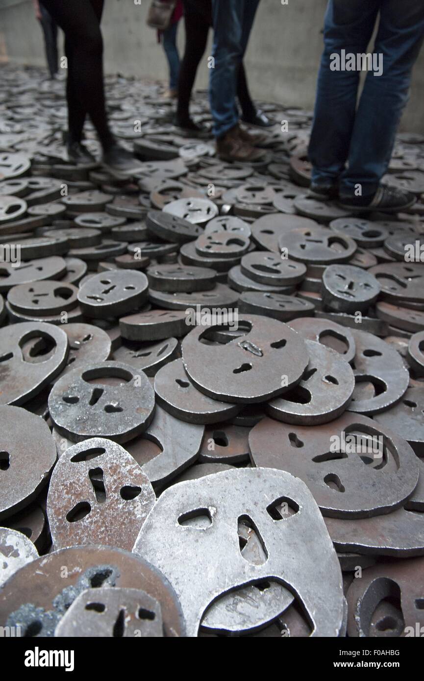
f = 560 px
Query: Estimate the camera's range to the black sneaker at (380, 201). I need it in feet. No need to be exact.
Result: 6 ft
